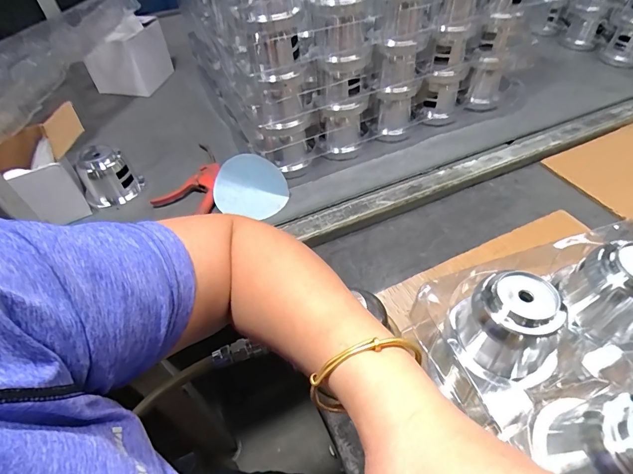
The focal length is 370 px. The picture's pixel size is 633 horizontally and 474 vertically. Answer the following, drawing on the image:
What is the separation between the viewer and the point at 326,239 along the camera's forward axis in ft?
1.781

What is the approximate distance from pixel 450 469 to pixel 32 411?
0.543 ft

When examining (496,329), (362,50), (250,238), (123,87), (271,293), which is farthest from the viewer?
(123,87)

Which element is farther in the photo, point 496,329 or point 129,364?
point 496,329

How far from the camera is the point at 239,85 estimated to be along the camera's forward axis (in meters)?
0.649

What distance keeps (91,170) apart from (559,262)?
0.639m

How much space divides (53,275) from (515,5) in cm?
76.5

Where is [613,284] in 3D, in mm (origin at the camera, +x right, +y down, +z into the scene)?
(250, 40, 315)

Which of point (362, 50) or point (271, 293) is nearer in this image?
point (271, 293)

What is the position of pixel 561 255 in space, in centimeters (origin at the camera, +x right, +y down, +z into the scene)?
(24.6, 1.8, 37.5)

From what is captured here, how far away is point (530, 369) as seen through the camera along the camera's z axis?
12.13 inches

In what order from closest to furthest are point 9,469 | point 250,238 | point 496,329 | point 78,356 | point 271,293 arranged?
1. point 9,469
2. point 78,356
3. point 271,293
4. point 250,238
5. point 496,329

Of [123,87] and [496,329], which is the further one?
[123,87]

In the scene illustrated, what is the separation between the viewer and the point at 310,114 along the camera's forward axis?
57.4 cm

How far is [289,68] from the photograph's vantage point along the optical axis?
0.511 meters

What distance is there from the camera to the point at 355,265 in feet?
1.677

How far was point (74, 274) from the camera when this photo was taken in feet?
0.587

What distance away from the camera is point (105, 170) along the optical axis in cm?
58.4

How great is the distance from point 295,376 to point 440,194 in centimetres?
77.5

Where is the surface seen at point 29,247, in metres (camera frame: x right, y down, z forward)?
(-0.130, 0.005, 0.170)

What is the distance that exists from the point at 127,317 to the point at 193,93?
73.9cm

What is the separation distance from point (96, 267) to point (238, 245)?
0.099 metres

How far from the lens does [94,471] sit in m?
0.162
